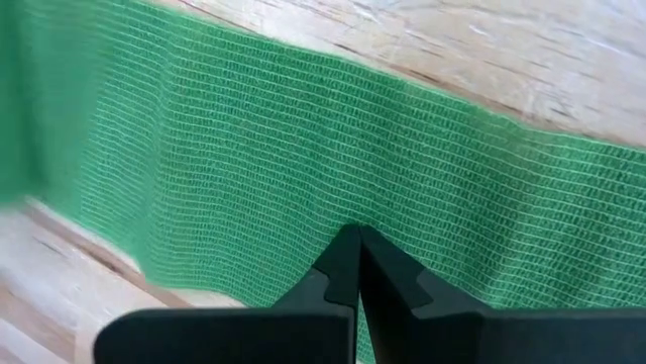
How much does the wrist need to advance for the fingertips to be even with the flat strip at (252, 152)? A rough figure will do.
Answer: Roughly 11mm ahead of the tips.
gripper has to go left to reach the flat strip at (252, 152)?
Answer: Yes.
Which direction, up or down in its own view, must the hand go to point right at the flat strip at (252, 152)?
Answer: Up from the camera's view.
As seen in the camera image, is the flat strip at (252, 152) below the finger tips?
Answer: No.
